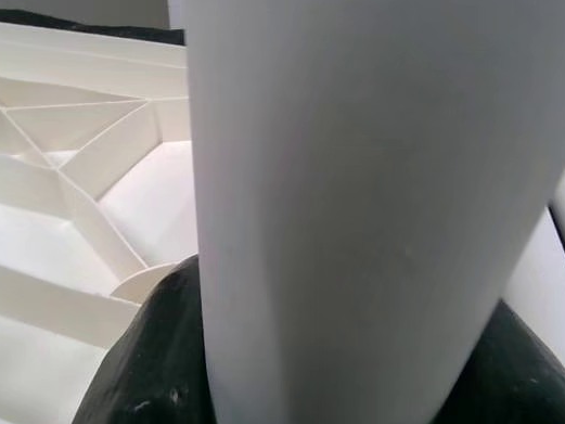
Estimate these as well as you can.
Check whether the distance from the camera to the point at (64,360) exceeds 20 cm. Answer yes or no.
No.

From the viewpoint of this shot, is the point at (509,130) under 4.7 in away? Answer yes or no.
Yes.

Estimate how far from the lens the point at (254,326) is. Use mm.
~53 mm.

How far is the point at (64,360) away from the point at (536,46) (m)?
~0.15 m.

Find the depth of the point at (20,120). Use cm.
~25 cm.

